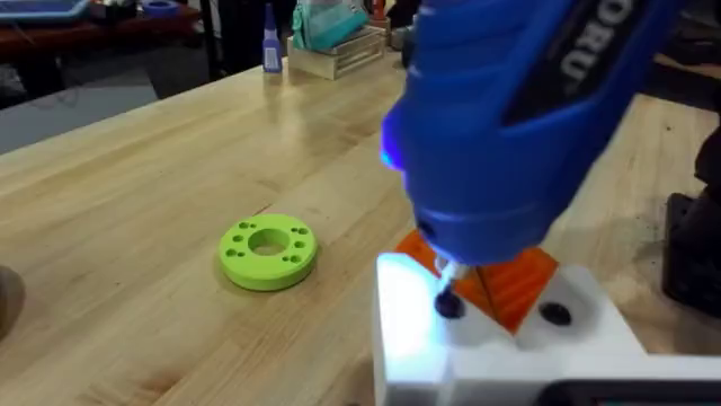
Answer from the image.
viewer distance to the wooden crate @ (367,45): 33.2 inches
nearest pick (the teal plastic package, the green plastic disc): the green plastic disc
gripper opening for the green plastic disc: 3.4 inches
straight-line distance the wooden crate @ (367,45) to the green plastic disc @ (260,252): 23.4 inches
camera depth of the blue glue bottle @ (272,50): 29.9 inches
